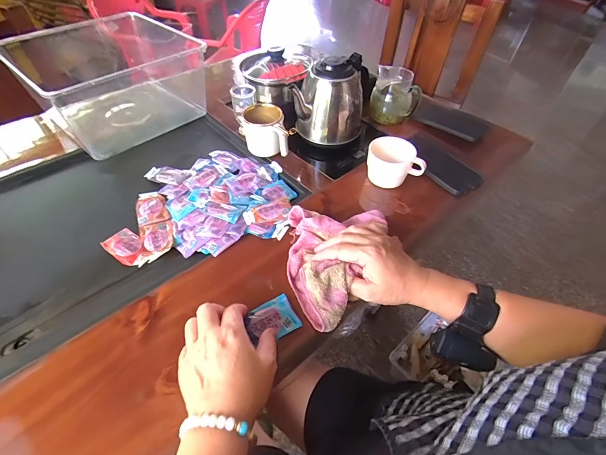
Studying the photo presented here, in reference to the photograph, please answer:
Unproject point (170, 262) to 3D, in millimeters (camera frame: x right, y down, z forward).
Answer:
(-195, 52, 464)

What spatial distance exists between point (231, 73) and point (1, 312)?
66.2 cm

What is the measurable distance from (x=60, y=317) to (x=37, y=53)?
48.01 inches

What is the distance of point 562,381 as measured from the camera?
0.21 meters

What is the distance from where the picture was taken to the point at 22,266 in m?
0.48

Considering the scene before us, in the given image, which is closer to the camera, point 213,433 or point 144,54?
point 213,433

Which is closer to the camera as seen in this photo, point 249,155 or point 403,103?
point 249,155

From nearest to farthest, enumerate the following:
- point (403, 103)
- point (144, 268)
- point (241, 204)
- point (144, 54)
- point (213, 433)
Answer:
1. point (213, 433)
2. point (144, 268)
3. point (241, 204)
4. point (403, 103)
5. point (144, 54)

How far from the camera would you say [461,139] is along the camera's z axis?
27.50 inches

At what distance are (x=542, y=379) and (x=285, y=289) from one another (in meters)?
0.28

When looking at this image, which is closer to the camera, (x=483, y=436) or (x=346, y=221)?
(x=483, y=436)

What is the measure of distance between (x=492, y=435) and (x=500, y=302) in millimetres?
202

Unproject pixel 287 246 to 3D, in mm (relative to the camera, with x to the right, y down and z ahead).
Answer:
(-23, 29, 475)

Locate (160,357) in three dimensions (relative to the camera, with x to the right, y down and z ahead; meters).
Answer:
(-0.165, 0.150, 0.366)

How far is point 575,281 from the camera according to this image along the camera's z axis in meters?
1.35

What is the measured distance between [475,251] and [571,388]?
137.6 centimetres

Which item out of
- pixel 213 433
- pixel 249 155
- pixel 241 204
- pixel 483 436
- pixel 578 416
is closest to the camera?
pixel 578 416

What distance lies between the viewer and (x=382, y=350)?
3.519 ft

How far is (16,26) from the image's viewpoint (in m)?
1.05

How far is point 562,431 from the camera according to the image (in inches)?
7.52

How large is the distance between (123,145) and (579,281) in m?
1.74

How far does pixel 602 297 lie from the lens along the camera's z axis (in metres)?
1.31

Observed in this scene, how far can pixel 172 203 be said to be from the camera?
545mm
